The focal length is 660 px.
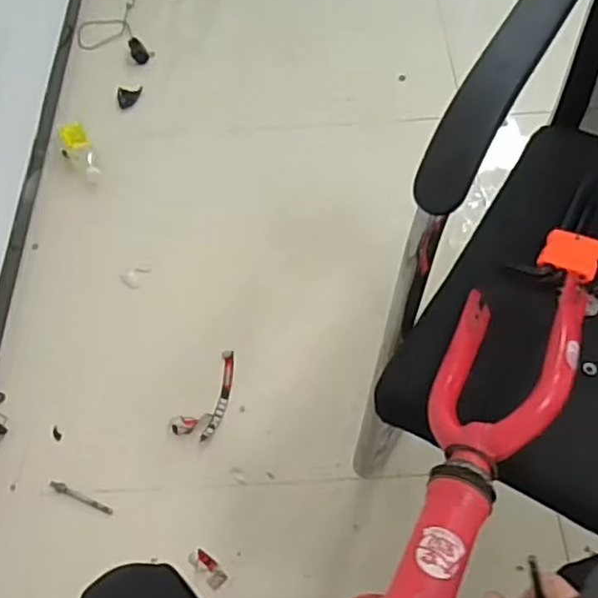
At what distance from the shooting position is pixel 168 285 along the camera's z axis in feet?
3.970

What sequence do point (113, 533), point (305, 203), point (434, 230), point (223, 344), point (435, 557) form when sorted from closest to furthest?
1. point (435, 557)
2. point (434, 230)
3. point (113, 533)
4. point (223, 344)
5. point (305, 203)

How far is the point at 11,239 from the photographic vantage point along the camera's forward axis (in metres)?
1.253

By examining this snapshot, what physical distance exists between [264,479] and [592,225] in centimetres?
61.6

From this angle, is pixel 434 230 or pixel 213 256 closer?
pixel 434 230

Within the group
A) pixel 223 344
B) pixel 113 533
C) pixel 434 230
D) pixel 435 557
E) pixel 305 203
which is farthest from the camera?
pixel 305 203

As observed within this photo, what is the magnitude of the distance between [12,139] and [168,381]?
0.574 m

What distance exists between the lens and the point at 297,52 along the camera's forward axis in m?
1.534

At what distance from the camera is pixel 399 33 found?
1.557 metres

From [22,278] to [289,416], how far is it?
58.9 cm

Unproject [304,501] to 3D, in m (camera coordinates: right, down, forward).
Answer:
(0.008, 0.312, 1.001)

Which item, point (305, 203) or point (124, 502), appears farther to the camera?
point (305, 203)

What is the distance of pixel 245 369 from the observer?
3.719ft

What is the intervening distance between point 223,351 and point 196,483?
0.233m

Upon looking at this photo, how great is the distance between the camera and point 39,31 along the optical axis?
144.6 centimetres

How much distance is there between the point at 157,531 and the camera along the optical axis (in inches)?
39.01

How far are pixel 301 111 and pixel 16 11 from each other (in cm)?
59.9

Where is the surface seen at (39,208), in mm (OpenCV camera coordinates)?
(-535, -187, 1371)

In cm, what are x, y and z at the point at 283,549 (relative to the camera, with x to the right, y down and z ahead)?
(-2.2, 37.2, 96.8)

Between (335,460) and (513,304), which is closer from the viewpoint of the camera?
(513,304)

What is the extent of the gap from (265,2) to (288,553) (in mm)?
1330

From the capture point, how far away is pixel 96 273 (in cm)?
123.4

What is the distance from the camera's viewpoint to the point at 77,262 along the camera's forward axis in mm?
1256
